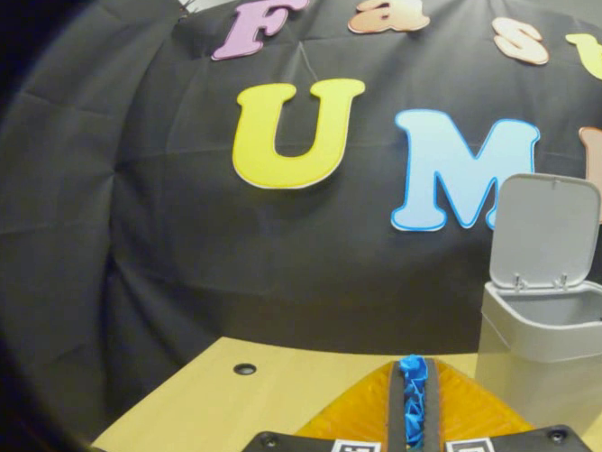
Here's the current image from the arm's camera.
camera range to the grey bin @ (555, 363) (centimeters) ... 18.3
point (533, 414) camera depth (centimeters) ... 19.3
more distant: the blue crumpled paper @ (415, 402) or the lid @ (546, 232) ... lid
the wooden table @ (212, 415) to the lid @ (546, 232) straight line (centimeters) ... 73.4
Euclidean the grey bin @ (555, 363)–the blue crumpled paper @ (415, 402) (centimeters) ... 26.8
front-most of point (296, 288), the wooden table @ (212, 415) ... wooden table @ (212, 415)
